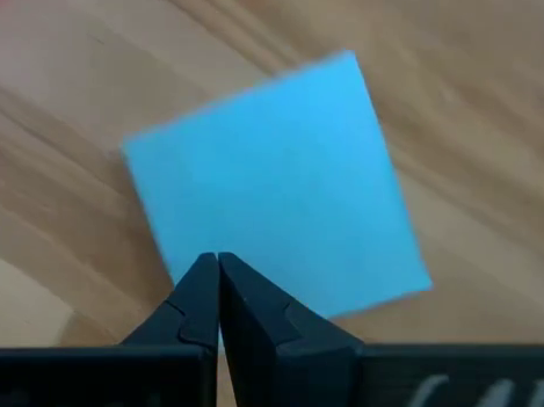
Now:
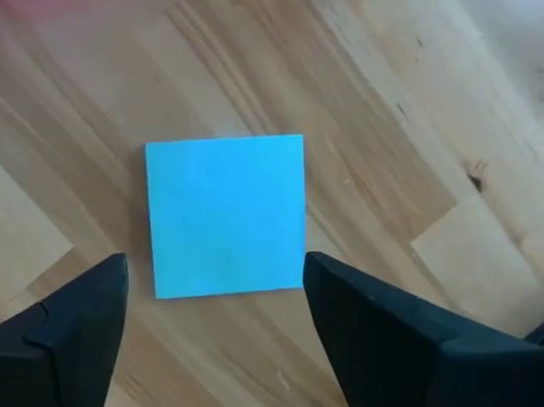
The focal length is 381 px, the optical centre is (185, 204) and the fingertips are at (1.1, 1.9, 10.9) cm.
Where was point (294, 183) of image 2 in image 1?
[361, 126]
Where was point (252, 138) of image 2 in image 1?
[275, 83]
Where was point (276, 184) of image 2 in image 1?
[333, 139]
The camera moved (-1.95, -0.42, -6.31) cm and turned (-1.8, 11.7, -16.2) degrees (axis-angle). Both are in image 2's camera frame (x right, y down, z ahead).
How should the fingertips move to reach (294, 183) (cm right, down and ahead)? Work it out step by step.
Match in image 1: (361, 126)
Lens distortion: small
Corrected for the turn = (361, 126) rotated by (1.8, -11.7, 16.2) degrees = (290, 158)
Parallax in y = 158 - 183 = -25 px
Pixels from centre = 158 - 204 = -46 px
Depth = (focal length × move down - pixels from centre × move ahead) / parallax = (381 × (-0.42) - (-46) × (-6.31)) / (-25) = (-160.02 - 290.26) / (-25) = -450.28 / (-25) = 18.0 cm
Right of the camera = (x - centre x) × depth / focal length = (294 - 185) × 18.0 / 381 = 5.1 cm
Down from the camera = (y - centre y) × depth / focal length = (183 - 204) × 18.0 / 381 = -1.0 cm
Offset = (right, down, depth) - fingertips = (5.1, -1.0, 18.0) - (1.1, 1.9, 10.9) = (4.0, -2.9, 7.1) cm
Would closing now pinch that exact spot? no
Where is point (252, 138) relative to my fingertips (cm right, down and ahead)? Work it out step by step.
Match in image 1: (275, 83)
Lens distortion: small
Corrected for the turn = (275, 83) rotated by (1.8, -11.7, 16.2) degrees = (228, 93)
Parallax in y = 93 - 138 = -45 px
Pixels from centre = 93 - 204 = -111 px
Depth = (focal length × move down - pixels from centre × move ahead) / parallax = (381 × (-0.42) - (-111) × (-6.31)) / (-45) = (-160.02 - 700.41) / (-45) = -860.43 / (-45) = 19.1 cm
Right of the camera = (x - centre x) × depth / focal length = (252 - 185) × 19.1 / 381 = 3.4 cm
Down from the camera = (y - centre y) × depth / focal length = (138 - 204) × 19.1 / 381 = -3.3 cm
Offset = (right, down, depth) - fingertips = (3.4, -3.3, 19.1) - (1.1, 1.9, 10.9) = (2.3, -5.2, 8.2) cm
Would closing now pinch that exact spot? no
